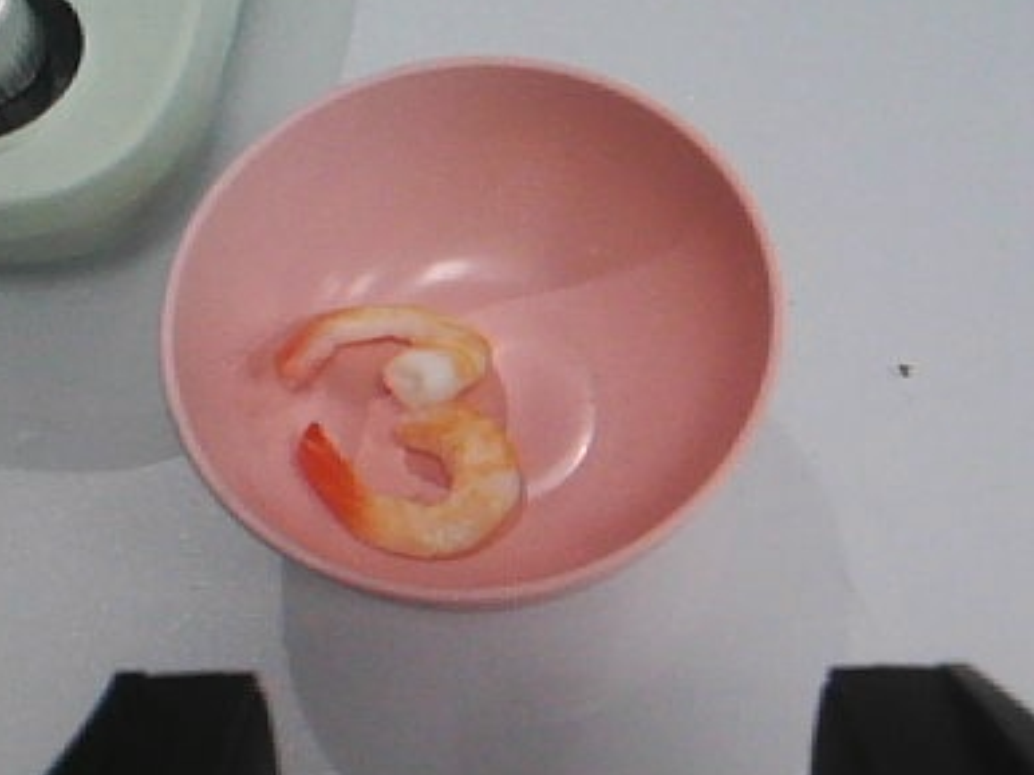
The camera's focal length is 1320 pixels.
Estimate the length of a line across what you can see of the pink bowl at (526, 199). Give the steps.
Actual span ≈ 13.3 cm
Edges: (186, 235), (753, 424)
Apparent span = sqrt((753 - 186)^2 + (424 - 235)^2) = 598 px
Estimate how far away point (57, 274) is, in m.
0.367
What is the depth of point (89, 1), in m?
0.330
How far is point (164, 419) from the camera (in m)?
0.346
